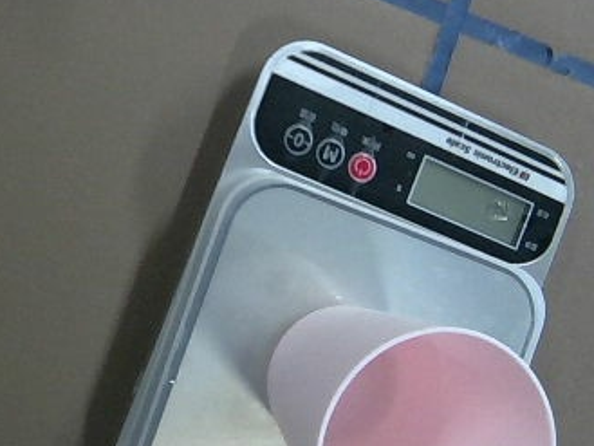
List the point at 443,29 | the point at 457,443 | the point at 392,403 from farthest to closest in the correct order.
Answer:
1. the point at 443,29
2. the point at 392,403
3. the point at 457,443

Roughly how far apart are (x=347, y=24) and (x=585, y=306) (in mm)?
173

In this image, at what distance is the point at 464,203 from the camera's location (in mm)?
364

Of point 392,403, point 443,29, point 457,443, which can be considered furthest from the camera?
point 443,29

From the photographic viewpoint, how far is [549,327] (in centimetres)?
40.7

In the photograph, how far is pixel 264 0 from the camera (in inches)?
13.61

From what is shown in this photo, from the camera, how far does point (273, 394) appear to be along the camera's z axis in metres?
0.32

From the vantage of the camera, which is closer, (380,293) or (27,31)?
(27,31)

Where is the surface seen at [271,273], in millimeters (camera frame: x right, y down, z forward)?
(-10, 20, 338)

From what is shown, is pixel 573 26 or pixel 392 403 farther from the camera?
pixel 573 26

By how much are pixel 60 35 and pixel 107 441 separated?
0.17m

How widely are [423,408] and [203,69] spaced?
6.18 inches

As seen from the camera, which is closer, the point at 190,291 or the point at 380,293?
the point at 190,291

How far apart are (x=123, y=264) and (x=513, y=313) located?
16.5 centimetres

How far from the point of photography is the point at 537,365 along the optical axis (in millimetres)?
408

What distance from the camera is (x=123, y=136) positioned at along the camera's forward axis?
334 millimetres

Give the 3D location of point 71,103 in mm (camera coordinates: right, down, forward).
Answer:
(-90, -47, 326)

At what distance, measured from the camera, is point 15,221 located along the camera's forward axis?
1.068ft

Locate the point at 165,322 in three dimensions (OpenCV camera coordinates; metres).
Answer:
(-0.055, 0.041, 0.349)

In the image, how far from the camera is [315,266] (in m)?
0.34

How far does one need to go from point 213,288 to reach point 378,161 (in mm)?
85

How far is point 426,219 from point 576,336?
0.10 metres

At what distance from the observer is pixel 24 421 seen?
33.7 centimetres
